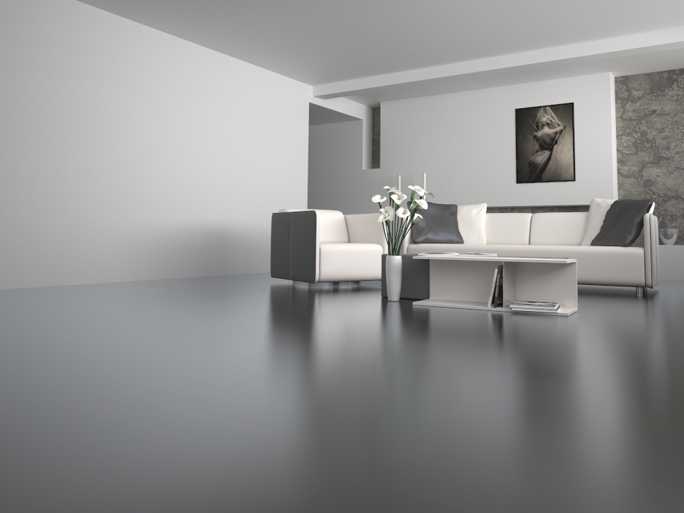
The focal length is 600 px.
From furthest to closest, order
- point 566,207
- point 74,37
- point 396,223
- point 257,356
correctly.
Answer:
point 396,223
point 566,207
point 74,37
point 257,356

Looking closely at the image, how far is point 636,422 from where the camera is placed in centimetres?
148

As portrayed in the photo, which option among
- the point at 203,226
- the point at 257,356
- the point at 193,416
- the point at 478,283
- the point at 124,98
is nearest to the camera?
the point at 193,416

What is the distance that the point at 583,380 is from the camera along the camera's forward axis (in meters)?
1.91

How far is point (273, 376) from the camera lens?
6.29 ft

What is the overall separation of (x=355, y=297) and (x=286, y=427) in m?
3.00

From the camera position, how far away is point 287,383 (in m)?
1.83

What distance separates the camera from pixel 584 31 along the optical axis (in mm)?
5725

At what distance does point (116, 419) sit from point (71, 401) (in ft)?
0.76

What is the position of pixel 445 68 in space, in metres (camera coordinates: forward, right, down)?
(6.92, 1.23, -2.23)

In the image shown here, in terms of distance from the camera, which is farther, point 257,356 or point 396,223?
point 396,223

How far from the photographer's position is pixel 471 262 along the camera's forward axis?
4.05 metres

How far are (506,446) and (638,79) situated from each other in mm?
7266

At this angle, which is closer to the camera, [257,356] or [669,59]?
[257,356]

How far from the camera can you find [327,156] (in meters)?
9.51

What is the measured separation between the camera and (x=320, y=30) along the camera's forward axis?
5.80m

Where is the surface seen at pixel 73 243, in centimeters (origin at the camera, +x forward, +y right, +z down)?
(522, -233, -11)

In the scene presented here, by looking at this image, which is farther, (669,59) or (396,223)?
(396,223)

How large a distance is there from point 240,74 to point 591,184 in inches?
176

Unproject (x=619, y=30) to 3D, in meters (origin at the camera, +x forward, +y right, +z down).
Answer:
(5.69, 2.74, -2.22)

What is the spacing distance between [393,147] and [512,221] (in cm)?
321

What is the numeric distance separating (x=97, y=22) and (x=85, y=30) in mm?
161

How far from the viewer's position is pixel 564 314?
348 centimetres
